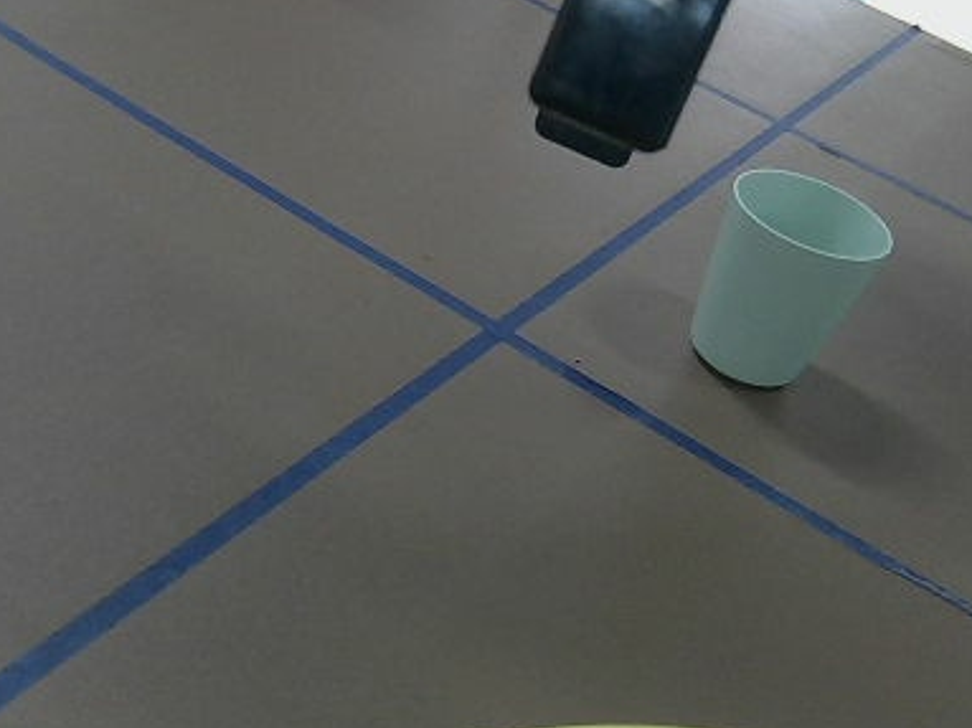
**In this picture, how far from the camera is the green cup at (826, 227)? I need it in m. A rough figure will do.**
0.57 m.

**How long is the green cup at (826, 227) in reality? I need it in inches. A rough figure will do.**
4 in.

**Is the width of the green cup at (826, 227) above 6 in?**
No.

